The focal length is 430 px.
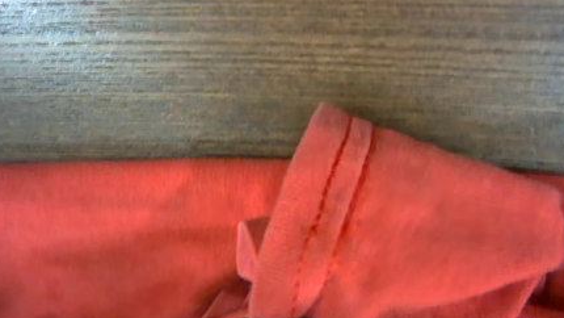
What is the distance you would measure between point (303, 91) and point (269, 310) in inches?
2.38

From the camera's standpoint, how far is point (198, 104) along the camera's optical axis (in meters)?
0.124

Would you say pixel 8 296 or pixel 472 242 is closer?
pixel 472 242

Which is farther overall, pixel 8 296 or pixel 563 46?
pixel 8 296

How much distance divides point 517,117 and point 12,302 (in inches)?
6.52

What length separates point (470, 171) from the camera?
0.354 ft

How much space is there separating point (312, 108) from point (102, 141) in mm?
64

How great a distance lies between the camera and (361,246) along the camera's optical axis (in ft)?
0.336

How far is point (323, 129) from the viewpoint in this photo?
0.344 ft

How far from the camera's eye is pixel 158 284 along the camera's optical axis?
129 mm

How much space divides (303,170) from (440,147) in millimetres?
45

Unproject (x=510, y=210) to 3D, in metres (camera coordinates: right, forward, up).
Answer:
(0.058, 0.106, -0.013)

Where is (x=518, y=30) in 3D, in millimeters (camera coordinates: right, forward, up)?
(62, 113, 33)

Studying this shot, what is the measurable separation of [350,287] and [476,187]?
0.133ft

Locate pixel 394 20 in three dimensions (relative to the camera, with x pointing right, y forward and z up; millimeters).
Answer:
(30, 115, 37)

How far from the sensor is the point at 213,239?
125 mm

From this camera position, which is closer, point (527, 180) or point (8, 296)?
point (527, 180)

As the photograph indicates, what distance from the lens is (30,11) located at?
0.121 m

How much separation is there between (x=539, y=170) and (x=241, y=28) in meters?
0.093

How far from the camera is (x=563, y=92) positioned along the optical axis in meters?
0.115

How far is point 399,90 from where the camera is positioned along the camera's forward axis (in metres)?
0.119
